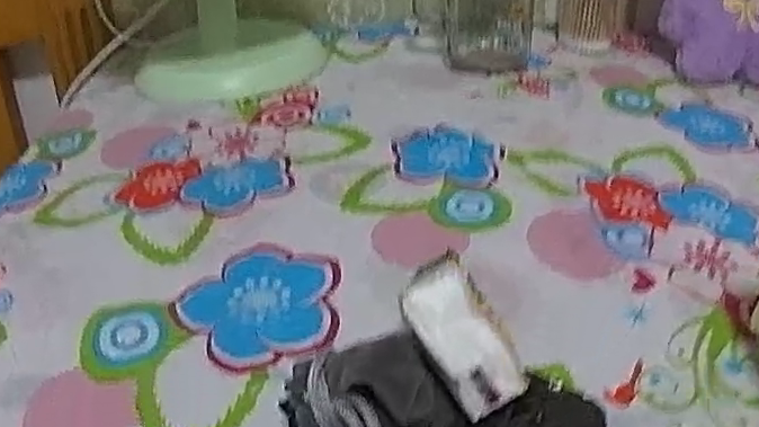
which way would the small orange-lidded jar at 595,10 have to go, left or right, to be in the middle of the frame horizontally? Answer in JSON.
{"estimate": "left"}

Is the tissue pack at 460,335 narrower than a width of 1 cm? Answer in JSON.
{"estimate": false}

With respect to the grey cloth at 371,391, does the small orange-lidded jar at 595,10 appear down or up in the frame? Answer in JSON.
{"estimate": "up"}

would the tissue pack at 460,335 travel farther from the camera or closer to it on its way to the small orange-lidded jar at 595,10? Answer in JSON.
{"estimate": "farther"}

Would a person carrying the grey cloth at 371,391 over to the small orange-lidded jar at 595,10 have to move it toward the right or the left side of the photo? Answer in JSON.
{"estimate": "right"}

The grey cloth at 371,391 is the goal; which way does the small orange-lidded jar at 595,10 move relative to the camera: farther or closer? Answer in JSON.
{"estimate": "closer"}

To put the small orange-lidded jar at 595,10 where the tissue pack at 460,335 is, should it go right or left in the photo? Answer in JSON.
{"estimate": "left"}

Assuming the small orange-lidded jar at 595,10 stays put, should the tissue pack at 460,335 be carried down or up in the picture to reach it? Answer in JSON.
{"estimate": "up"}

